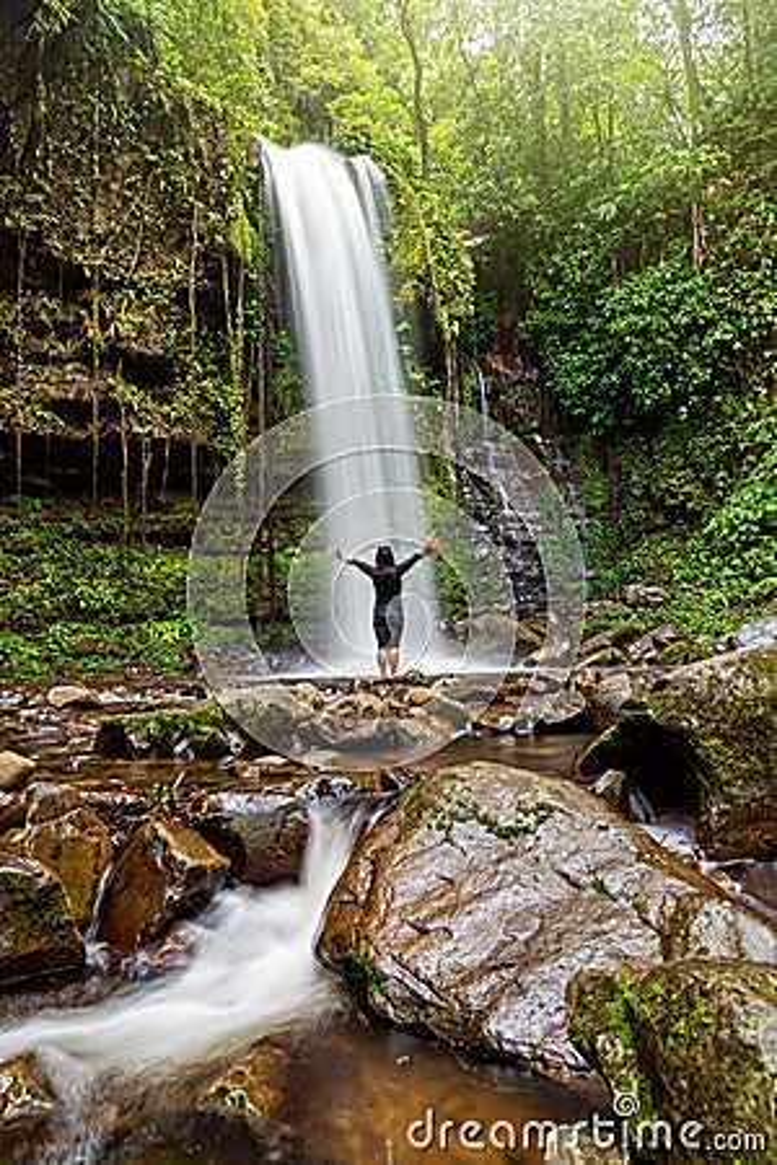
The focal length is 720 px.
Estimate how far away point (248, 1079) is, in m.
2.141
